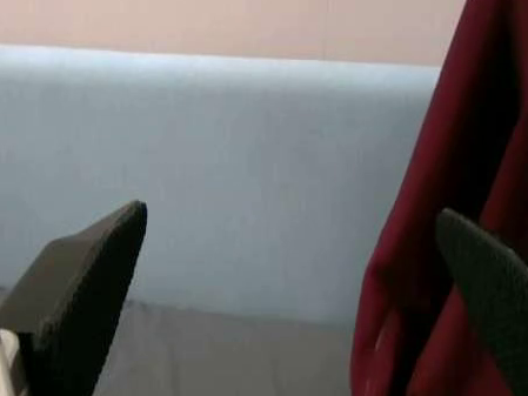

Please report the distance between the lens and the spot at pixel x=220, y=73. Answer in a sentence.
The distance from the camera to the spot at pixel x=220, y=73 comes out to 62.8 cm.
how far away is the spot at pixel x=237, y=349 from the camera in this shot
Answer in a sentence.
Seen from the camera, the spot at pixel x=237, y=349 lies at a depth of 60.0 cm.
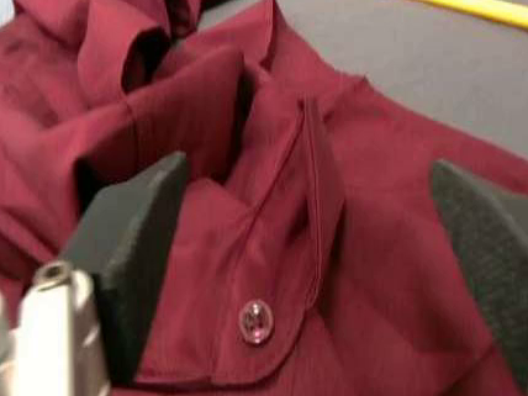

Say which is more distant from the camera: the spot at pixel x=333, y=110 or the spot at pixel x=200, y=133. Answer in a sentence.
Given the spot at pixel x=333, y=110 and the spot at pixel x=200, y=133, the farther one from the lens is the spot at pixel x=333, y=110.
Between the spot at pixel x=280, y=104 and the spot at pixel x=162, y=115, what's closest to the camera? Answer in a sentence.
Of the spot at pixel x=280, y=104 and the spot at pixel x=162, y=115, the shallower in depth is the spot at pixel x=162, y=115.
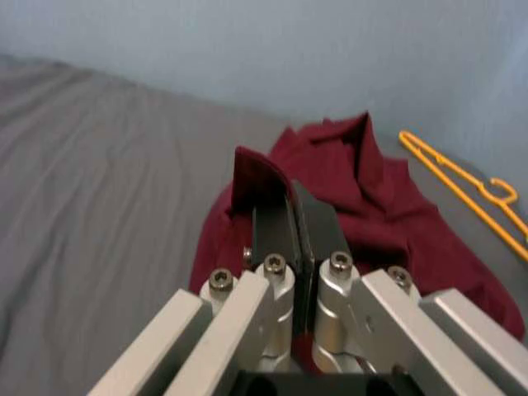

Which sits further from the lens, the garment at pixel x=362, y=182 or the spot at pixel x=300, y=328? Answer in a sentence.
Of the spot at pixel x=300, y=328 and the garment at pixel x=362, y=182, the more remote from the camera is the garment at pixel x=362, y=182.
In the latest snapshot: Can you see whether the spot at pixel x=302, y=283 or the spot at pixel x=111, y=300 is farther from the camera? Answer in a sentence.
Of the spot at pixel x=302, y=283 and the spot at pixel x=111, y=300, the camera is farther from the spot at pixel x=111, y=300.
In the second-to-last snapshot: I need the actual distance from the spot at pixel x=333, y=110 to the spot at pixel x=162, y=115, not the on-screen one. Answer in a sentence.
From the spot at pixel x=333, y=110 to the spot at pixel x=162, y=115 it is 11.3 cm.
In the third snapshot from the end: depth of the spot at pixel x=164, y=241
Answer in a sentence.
The spot at pixel x=164, y=241 appears at a camera distance of 66.2 cm.
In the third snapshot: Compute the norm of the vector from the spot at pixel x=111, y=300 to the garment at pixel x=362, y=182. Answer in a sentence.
The 3D distance between the spot at pixel x=111, y=300 and the garment at pixel x=362, y=182 comes to 42.3 cm.
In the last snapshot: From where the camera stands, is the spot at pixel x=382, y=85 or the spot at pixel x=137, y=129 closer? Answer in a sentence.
When the spot at pixel x=382, y=85 and the spot at pixel x=137, y=129 are compared by distance to the camera, the closer is the spot at pixel x=137, y=129.
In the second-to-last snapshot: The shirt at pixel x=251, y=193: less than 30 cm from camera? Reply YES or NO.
YES.
